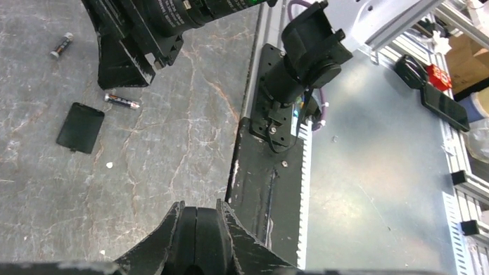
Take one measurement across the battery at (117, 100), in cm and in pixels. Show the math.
True size ≈ 4.3 cm
Edge pixels: (105, 96), (139, 107)
Size in the image = √((139 - 105)² + (107 - 96)²) = 36 px
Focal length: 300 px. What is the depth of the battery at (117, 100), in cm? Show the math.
Distance from the camera = focal length × true size / size in the image = 300 × 4.3 / 36 = 35.8 cm
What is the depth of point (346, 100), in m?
0.593
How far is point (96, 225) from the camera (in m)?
0.320
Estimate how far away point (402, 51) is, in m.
0.778
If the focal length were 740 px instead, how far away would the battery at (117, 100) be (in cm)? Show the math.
Distance from the camera = focal length × true size / size in the image = 740 × 4.3 / 36 = 88.4 cm
